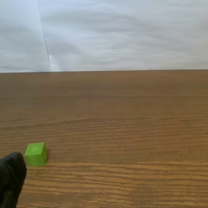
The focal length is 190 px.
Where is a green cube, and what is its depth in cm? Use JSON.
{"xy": [36, 154], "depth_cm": 29.4}
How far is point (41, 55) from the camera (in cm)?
61.6
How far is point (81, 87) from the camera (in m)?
0.541
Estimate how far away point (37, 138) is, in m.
0.367
